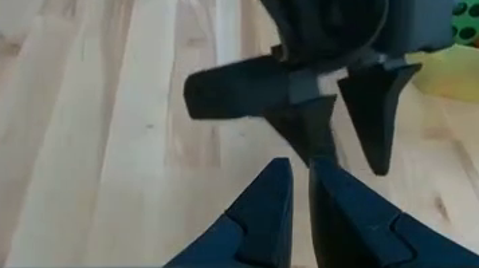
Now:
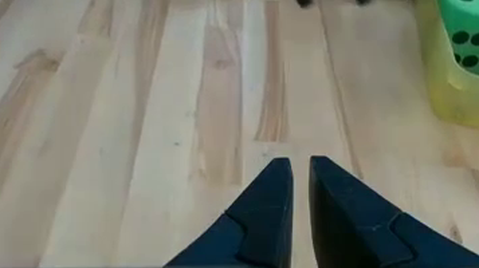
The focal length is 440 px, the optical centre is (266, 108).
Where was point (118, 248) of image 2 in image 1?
[91, 238]
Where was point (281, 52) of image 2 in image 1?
[256, 29]
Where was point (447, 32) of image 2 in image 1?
hidden
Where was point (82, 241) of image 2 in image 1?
[51, 233]
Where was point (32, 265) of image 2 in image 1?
out of view
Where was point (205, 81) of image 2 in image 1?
[178, 60]
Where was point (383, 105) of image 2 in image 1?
hidden
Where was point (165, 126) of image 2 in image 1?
[137, 109]
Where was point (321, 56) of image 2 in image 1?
hidden
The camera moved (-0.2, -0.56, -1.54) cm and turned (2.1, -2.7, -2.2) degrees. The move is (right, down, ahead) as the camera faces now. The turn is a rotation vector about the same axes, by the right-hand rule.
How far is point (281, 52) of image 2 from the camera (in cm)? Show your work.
In image 1: (256, 29)
Lens distortion: small
Without the rotation = (256, 29) rotated by (-2.1, 2.7, 2.2) degrees = (279, 46)
Shift in y = 46 − 52 = -6 px, too small to triangulate
Depth ≈ 48.4 cm
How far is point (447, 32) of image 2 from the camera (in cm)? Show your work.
In image 1: hidden, so can't triangulate
Depth ≈ 45.0 cm
